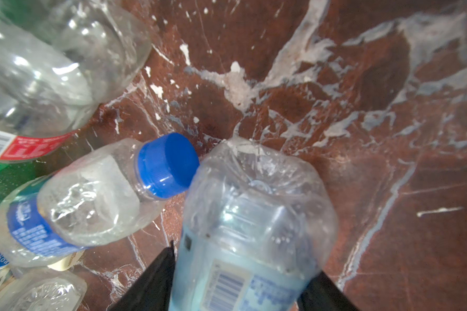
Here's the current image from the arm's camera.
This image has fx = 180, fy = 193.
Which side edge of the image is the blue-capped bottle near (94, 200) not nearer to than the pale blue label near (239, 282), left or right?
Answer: Right.
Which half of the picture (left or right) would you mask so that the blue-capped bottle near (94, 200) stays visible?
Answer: Right.
